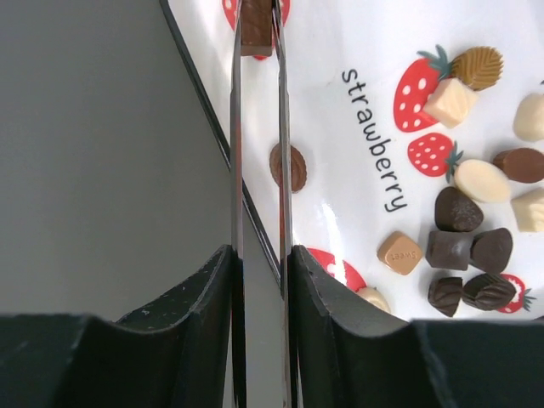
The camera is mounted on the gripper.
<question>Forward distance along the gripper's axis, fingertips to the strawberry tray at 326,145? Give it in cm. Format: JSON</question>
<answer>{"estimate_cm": 10.6}</answer>
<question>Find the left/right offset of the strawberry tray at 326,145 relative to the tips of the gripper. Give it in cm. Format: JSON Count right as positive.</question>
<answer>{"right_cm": 4.3}</answer>
